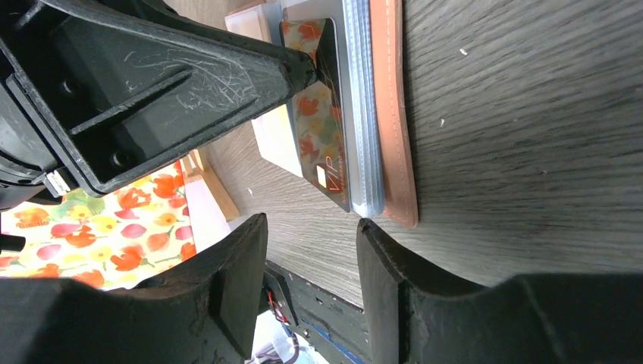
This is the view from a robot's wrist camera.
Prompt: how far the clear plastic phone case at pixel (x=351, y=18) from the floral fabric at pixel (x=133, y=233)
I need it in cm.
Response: 43.0

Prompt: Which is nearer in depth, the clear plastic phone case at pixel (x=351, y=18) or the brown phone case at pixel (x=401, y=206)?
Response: clear plastic phone case

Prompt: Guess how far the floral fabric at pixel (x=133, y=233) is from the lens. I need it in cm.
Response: 43.4

